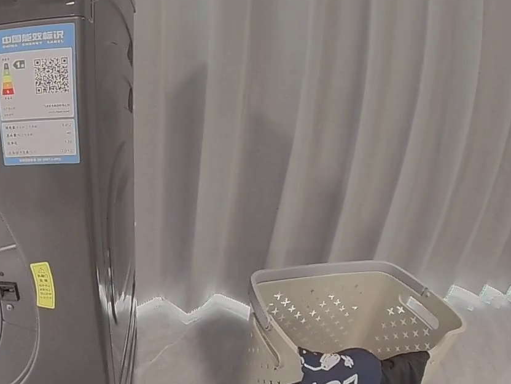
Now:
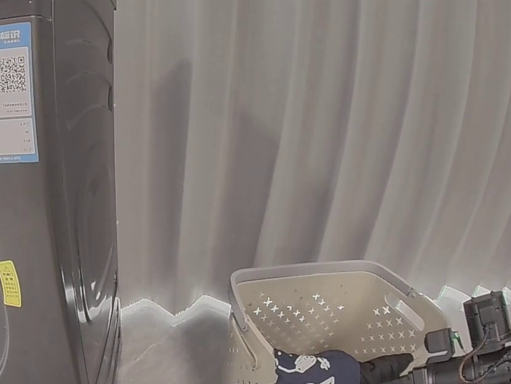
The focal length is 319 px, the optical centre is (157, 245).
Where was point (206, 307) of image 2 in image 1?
[219, 306]
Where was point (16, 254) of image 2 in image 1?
[52, 255]
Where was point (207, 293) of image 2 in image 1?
[219, 292]
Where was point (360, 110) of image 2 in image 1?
[372, 112]
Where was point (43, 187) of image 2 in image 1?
[83, 188]
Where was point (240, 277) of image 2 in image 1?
[260, 277]
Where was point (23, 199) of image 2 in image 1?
[62, 200]
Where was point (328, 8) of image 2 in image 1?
[341, 11]
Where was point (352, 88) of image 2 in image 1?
[365, 91]
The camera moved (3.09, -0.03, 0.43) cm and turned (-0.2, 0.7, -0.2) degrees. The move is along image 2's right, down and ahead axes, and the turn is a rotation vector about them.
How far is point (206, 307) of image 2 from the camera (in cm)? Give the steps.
Same point in image 1: (219, 306)
Lens distortion: small
Without the rotation = (219, 306) rotated by (0.2, -0.7, 0.2) degrees = (215, 305)
Parallax in x = 215 - 206 = 9 px, too small to triangulate
Estimated depth ≈ 105.3 cm
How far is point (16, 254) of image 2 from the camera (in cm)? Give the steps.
Same point in image 1: (52, 255)
Lens distortion: too large to triangulate
Estimated depth ≈ 28.8 cm
